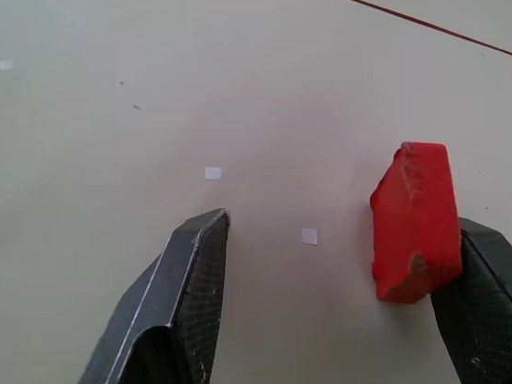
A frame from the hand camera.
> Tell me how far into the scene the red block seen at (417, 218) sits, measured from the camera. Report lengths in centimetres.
Approximately 7.4 cm.
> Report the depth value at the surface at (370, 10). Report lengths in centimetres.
Approximately 16.3 cm.
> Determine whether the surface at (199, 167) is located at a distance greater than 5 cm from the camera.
Yes.
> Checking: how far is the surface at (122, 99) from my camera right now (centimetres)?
Approximately 13.1 cm.
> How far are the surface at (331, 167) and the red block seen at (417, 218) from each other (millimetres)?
Approximately 45 mm.
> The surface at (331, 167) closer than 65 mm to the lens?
No.
